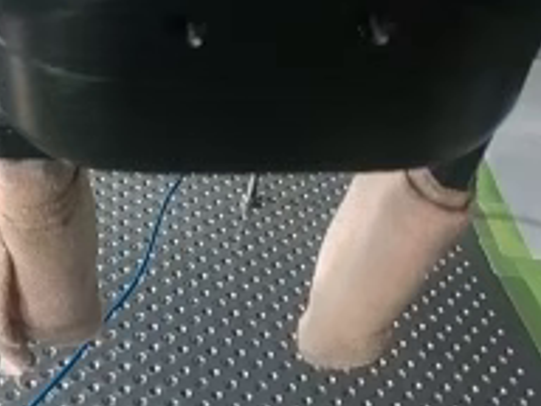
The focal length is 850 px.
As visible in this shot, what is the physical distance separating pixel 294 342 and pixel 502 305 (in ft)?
0.606

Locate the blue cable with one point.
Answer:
(35, 401)

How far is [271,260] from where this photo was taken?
67.8cm

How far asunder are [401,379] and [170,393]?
0.164m

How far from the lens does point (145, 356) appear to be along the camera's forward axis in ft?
1.852

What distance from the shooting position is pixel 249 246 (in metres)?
0.688

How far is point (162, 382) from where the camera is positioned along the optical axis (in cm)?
54.9

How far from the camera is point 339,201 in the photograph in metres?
0.770

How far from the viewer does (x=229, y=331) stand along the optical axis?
60.3 cm

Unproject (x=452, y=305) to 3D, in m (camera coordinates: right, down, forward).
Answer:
(0.139, 0.080, 0.680)

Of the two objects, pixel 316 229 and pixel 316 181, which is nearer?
pixel 316 229

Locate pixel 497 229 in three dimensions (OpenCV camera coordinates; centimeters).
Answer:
(19.7, 2.4, 78.3)

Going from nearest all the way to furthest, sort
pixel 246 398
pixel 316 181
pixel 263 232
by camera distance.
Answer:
pixel 246 398 < pixel 263 232 < pixel 316 181

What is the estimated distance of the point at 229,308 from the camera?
62.2 centimetres

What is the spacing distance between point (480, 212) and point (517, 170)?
0.353 feet

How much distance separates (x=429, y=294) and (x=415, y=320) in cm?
3.7

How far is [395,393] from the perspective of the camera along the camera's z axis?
0.587 m

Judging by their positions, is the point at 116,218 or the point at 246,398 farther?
the point at 116,218
